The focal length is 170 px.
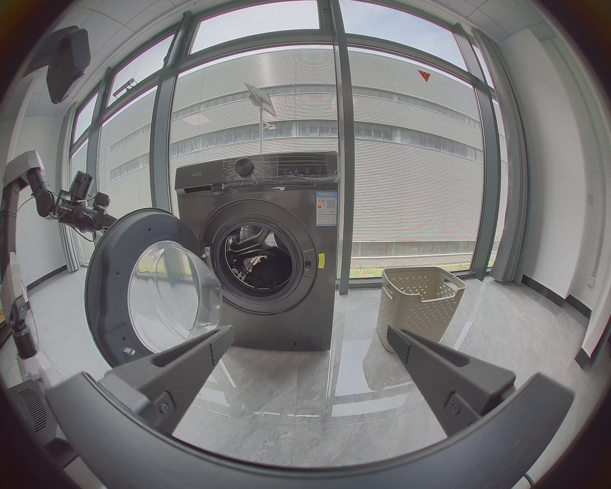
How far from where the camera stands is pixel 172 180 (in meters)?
1.114

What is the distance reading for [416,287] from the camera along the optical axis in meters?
0.787

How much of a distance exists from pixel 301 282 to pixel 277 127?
1064mm

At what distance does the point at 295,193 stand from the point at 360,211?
757mm

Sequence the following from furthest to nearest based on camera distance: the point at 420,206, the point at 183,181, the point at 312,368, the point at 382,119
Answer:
1. the point at 420,206
2. the point at 382,119
3. the point at 312,368
4. the point at 183,181

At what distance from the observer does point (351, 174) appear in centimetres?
95.0

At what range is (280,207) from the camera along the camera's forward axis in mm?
512

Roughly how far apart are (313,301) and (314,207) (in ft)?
1.126

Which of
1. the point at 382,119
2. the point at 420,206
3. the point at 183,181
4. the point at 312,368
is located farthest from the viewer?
the point at 420,206

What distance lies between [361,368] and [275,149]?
1.365 meters

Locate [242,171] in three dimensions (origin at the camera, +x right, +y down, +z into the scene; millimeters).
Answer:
(-198, -227, 471)

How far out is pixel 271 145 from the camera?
41.14 inches

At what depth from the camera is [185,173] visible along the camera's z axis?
480mm

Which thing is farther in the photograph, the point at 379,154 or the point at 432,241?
the point at 432,241

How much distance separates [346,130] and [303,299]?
0.974 meters

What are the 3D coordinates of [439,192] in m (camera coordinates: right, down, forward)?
(1.075, -0.419, 1.068)

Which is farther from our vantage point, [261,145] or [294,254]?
[261,145]

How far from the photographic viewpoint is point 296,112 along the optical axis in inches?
38.44

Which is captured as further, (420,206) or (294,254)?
(420,206)

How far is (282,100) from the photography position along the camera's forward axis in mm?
951

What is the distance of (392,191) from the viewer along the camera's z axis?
3.540 feet

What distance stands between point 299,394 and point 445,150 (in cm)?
180.8

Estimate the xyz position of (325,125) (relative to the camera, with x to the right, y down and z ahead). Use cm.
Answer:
(13.8, -82.7, 100.1)
